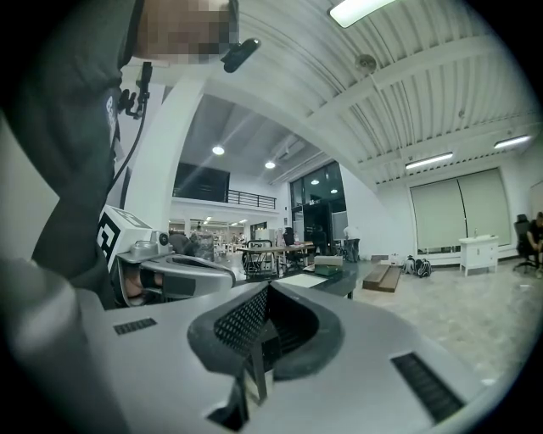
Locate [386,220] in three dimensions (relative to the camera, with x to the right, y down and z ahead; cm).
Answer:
(402.0, 9.6, 361.0)

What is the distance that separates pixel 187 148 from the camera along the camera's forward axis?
17.366 ft

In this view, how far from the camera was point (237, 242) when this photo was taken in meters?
6.89

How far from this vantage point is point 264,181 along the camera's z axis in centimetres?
798.0

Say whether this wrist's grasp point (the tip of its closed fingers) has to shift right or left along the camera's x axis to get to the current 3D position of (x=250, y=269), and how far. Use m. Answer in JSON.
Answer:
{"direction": "left", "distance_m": 0.433}

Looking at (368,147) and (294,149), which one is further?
(294,149)

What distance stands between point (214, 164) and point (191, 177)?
5.261 feet

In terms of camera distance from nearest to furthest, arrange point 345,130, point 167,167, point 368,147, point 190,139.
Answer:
1. point 167,167
2. point 345,130
3. point 368,147
4. point 190,139

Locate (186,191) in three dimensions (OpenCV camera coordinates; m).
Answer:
(-4.354, -1.373, 5.727)

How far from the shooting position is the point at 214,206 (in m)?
6.14

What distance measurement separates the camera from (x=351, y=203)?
4734mm

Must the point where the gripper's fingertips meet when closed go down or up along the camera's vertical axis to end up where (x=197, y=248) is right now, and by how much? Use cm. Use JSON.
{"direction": "down", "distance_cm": 67.0}

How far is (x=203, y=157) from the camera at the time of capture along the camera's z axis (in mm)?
6142

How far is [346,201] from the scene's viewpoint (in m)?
4.92

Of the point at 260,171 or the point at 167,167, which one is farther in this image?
the point at 260,171

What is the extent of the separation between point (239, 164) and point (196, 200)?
331.1 centimetres

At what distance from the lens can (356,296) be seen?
1972 millimetres

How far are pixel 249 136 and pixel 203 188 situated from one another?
350.2 cm

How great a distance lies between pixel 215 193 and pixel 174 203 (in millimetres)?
2118

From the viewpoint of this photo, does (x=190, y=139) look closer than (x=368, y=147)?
No

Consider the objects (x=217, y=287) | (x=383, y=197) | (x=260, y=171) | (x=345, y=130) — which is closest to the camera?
(x=217, y=287)

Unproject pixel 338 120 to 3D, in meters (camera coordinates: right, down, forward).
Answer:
(1.067, -1.554, 1.610)

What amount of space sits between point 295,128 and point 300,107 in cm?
35.3

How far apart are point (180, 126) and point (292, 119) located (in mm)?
1385

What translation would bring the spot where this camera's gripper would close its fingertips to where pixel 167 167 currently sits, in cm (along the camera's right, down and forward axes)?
(-57.6, -33.7, 46.4)

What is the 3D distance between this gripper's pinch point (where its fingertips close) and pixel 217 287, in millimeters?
54

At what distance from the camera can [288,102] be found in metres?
1.34
